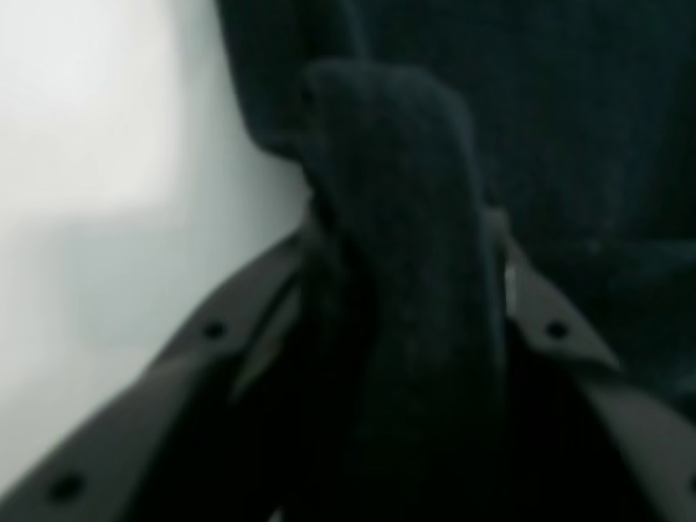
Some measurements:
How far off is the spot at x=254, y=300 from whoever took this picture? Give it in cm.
Roughly 9.6 centimeters.
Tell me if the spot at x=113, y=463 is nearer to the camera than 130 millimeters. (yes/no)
yes
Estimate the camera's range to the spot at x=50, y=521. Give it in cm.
Approximately 6.0 centimeters.
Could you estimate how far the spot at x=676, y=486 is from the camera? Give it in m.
Close to 0.060 meters.
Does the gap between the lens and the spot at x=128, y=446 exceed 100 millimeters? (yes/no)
no
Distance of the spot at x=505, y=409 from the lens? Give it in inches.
About 3.4 inches.
